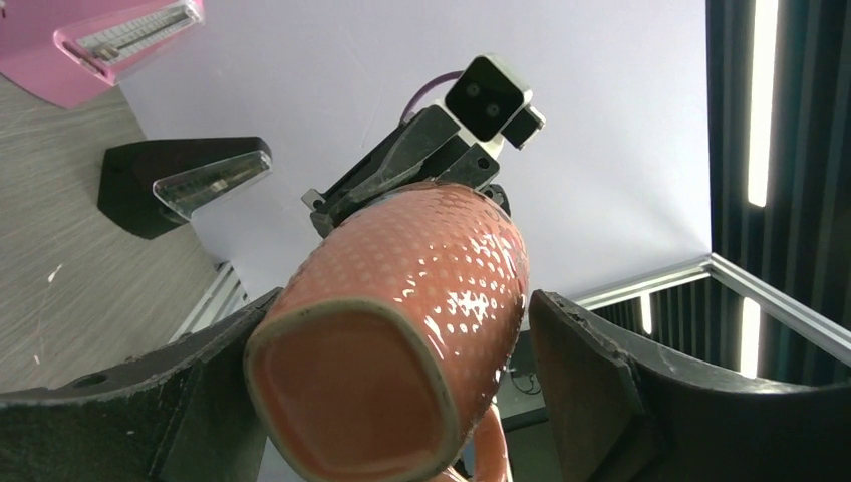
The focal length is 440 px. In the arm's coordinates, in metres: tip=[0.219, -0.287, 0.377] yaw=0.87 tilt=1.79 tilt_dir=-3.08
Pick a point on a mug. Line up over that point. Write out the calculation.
Mug: at (382, 340)
Spot straight below the gripper: (416, 295)
Gap right in the image ≈ -0.004 m
Gap up in the image ≈ -0.057 m
Image right, in the arm's axes = (cos(yaw), sin(yaw)) = (cos(0.87), sin(0.87)) = (0.645, 0.764)
Image up, in the arm's axes = (-sin(yaw), cos(yaw)) = (-0.764, 0.645)
Move = gap right · image right + gap up · image up = -0.004 · (0.645, 0.764) + (-0.057) · (-0.764, 0.645) = (0.041, -0.040) m
New position = tip + move = (0.219, -0.287) + (0.041, -0.040) = (0.260, -0.327) m
Distance to move = √(0.041² + (-0.040)²) = 0.057 m
Already lined up (within 0.02 m)? 0.057 ≥ 0.02, so no
